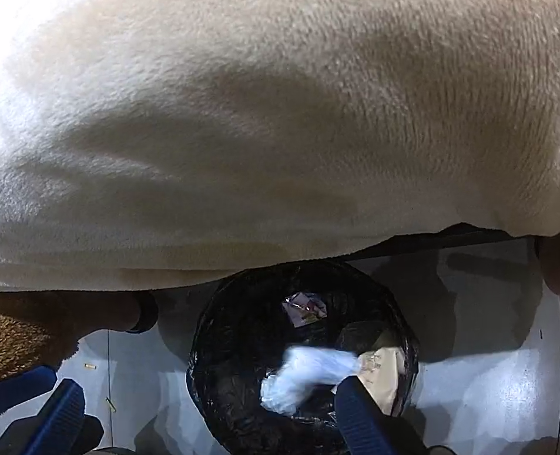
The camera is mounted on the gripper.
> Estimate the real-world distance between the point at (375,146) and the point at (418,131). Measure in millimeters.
13mm
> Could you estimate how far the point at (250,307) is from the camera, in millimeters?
467mm
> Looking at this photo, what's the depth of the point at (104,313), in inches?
17.4in
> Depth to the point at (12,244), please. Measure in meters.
0.142m
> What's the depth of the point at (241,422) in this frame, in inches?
15.4in
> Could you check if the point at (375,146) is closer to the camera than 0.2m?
yes
